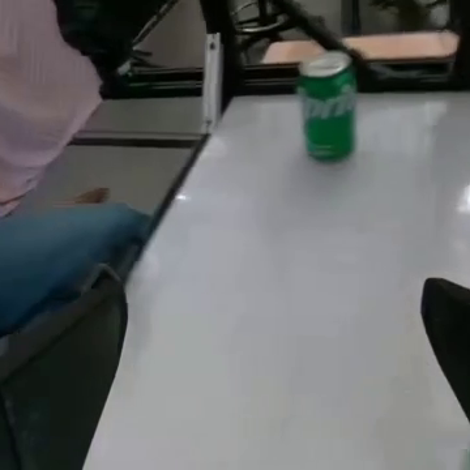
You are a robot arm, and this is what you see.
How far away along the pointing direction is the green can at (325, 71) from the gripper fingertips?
Around 41.7 cm
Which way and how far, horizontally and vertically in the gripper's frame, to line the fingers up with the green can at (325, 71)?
Right by 9.1 cm; up by 6.2 cm
